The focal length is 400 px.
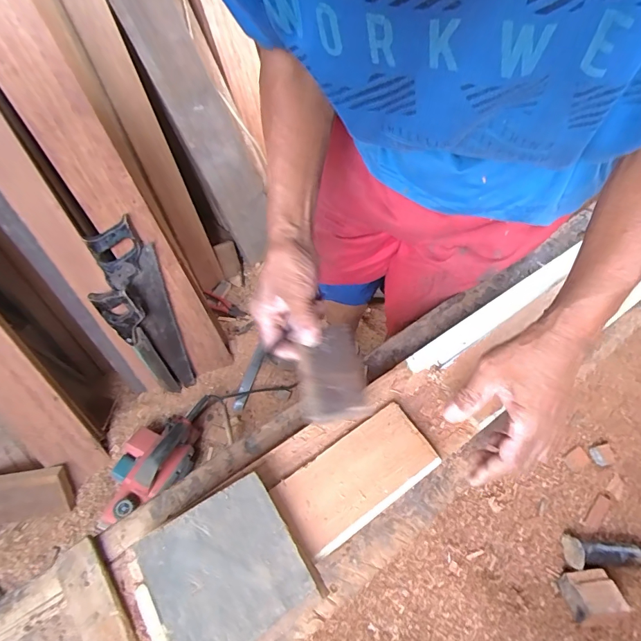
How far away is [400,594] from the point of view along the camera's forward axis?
583 millimetres

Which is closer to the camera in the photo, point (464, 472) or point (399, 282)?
point (464, 472)

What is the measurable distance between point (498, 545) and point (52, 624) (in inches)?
22.50

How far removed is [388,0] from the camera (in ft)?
0.712

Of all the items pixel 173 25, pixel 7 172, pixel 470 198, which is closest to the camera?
pixel 470 198

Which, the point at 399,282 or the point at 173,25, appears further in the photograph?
the point at 173,25

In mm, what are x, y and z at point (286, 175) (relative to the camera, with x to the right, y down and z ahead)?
(-36, -154, 422)

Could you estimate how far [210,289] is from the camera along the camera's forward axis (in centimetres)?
125.6

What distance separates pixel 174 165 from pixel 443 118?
0.979 m

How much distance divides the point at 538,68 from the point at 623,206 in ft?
0.586

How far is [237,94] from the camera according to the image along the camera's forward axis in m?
1.284

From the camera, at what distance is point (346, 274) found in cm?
73.9

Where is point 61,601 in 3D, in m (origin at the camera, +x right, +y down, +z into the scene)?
(-0.229, 0.248, 0.352)

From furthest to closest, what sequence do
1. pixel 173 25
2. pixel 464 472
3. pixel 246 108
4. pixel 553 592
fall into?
pixel 246 108 > pixel 173 25 > pixel 553 592 > pixel 464 472

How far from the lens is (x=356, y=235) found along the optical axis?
655mm

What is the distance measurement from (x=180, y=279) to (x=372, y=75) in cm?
72.6

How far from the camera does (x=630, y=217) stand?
0.329 metres

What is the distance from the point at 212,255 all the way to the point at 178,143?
12.90 inches

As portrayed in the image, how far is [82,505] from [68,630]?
1.930 feet

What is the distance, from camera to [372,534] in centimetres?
38.9

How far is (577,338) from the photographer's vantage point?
33.4 cm

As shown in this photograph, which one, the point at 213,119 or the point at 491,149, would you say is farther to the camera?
the point at 213,119

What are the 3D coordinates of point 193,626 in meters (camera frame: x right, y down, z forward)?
(-0.093, 0.224, 0.292)
